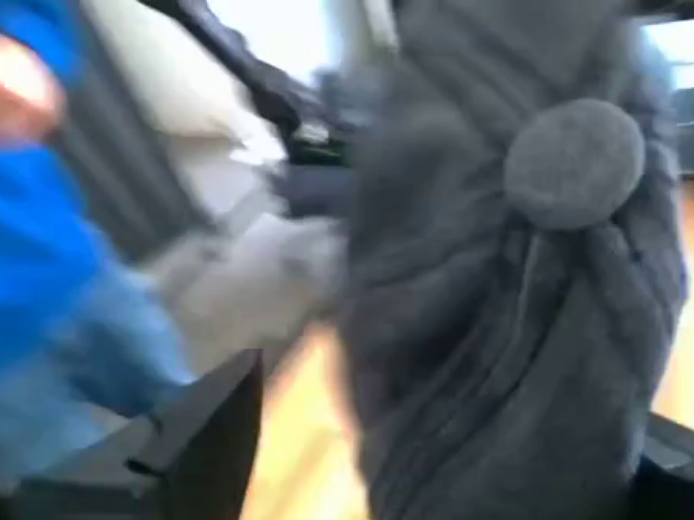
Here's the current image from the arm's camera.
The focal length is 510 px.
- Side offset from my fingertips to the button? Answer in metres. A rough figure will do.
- right by 0.02 metres
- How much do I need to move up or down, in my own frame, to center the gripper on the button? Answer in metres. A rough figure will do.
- up by 0.05 metres
